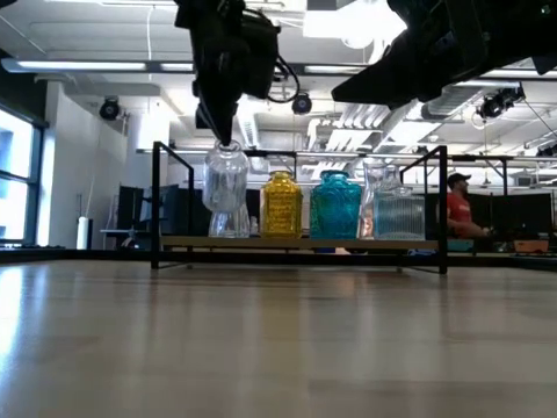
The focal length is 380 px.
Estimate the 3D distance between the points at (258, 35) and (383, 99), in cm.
29.7
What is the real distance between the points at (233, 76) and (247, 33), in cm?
10.1
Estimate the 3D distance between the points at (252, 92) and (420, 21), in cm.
27.5
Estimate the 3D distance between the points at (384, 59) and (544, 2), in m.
0.150
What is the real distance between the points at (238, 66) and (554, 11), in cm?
35.4
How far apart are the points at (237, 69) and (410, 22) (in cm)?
23.8
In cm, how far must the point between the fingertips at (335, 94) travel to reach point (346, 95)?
1.1
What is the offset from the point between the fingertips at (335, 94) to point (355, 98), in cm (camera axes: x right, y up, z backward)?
1.7, -0.5, 0.7
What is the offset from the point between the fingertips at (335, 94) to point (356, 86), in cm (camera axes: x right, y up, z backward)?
1.8, 0.5, 0.9
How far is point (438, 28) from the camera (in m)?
0.310
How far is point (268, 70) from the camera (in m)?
0.539
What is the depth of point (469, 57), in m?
0.272
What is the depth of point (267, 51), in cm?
58.9
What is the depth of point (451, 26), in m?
0.271
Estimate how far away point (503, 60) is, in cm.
35.1
